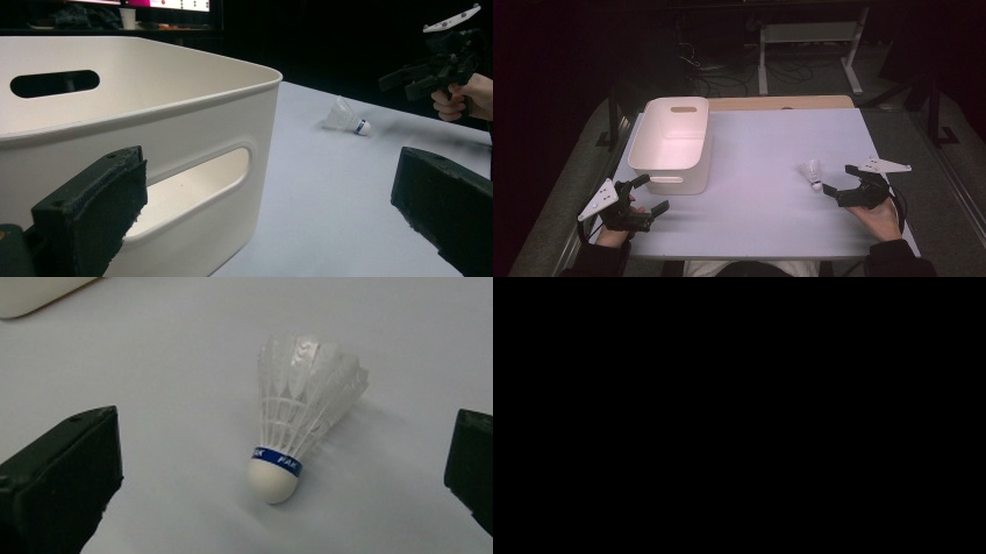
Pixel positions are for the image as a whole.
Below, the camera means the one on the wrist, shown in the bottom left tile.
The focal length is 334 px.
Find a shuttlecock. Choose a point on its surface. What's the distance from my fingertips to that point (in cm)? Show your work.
Where the fingertips would meet: pixel (275, 410), depth ≈ 11.2 cm
Shuttlecock: pixel (299, 413), depth ≈ 16.4 cm
Forward = object depth − fingertip depth = 16.4 − 11.2 = 5.2 cm
Right of the fingertips ≈ 1.6 cm
Down from the fingertips ≈ 0.5 cm
Distance = √(forward² + right² + down²) = √(5.2² + 1.6² + 0.5²) = 5.5 cm
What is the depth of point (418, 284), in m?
0.28
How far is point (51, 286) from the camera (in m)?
0.33
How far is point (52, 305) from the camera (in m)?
0.35
